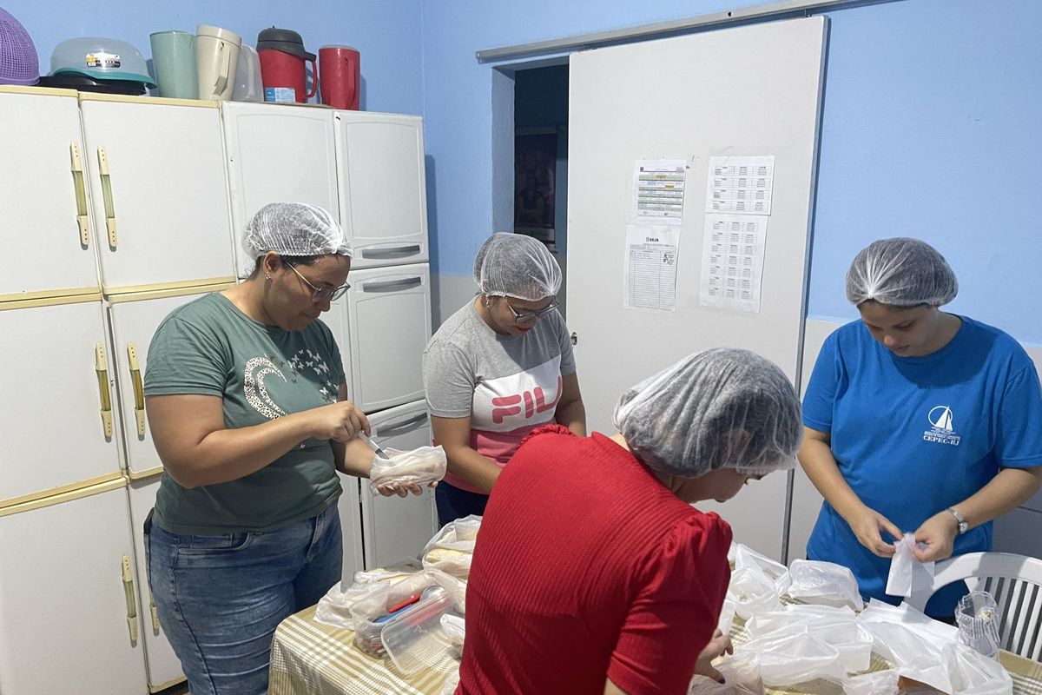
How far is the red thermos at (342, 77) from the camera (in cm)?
280.1
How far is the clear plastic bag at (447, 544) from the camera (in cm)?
159.1
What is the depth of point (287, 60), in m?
2.604
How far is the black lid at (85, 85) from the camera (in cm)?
214.5
